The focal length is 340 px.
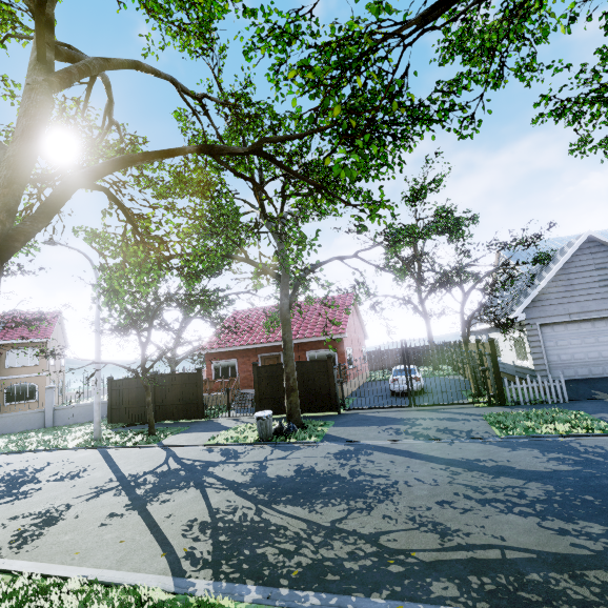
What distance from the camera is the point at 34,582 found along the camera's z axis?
16.5ft

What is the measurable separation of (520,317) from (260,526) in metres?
13.5

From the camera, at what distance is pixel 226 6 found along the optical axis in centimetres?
692

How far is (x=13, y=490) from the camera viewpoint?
941 cm

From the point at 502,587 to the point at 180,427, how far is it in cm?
1473

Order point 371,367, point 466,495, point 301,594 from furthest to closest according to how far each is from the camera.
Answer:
point 371,367 → point 466,495 → point 301,594

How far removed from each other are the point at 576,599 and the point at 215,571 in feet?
14.4

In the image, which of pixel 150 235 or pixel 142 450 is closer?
pixel 150 235

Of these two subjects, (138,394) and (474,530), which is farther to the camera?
(138,394)

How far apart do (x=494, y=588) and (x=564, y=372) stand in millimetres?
13755

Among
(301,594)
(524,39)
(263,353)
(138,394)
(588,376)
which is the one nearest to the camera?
(301,594)

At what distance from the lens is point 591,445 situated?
8228mm

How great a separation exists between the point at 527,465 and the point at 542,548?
3.34m

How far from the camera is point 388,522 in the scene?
18.5 ft

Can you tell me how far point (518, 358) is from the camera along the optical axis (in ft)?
55.6

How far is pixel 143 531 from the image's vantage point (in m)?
6.21

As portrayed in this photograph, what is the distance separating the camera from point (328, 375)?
15432mm

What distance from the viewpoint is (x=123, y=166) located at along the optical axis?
6.19 m

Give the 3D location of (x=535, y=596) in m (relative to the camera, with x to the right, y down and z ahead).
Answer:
(2.56, 3.23, 3.75)

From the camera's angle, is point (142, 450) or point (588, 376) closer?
point (142, 450)

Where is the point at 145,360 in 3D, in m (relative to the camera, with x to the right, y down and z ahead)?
(-6.85, 2.43, 14.62)

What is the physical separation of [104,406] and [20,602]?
2052 centimetres

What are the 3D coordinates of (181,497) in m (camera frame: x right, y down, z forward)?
(-2.76, 4.35, 7.67)
